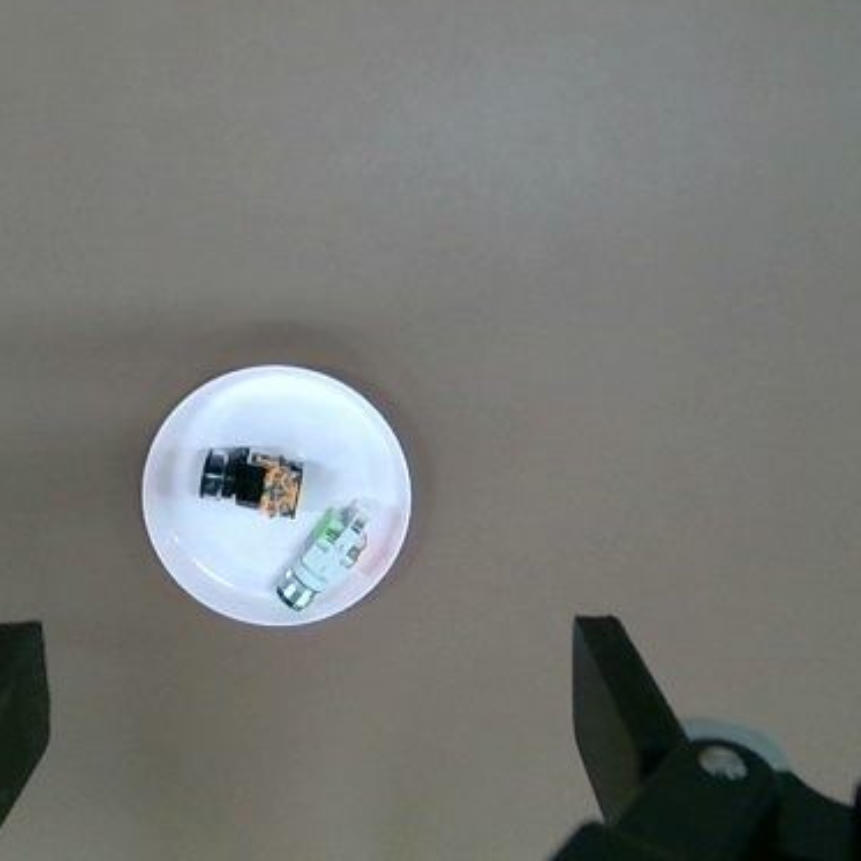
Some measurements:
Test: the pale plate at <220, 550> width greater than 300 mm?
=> Nope
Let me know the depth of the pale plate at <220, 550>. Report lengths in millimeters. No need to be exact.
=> 625
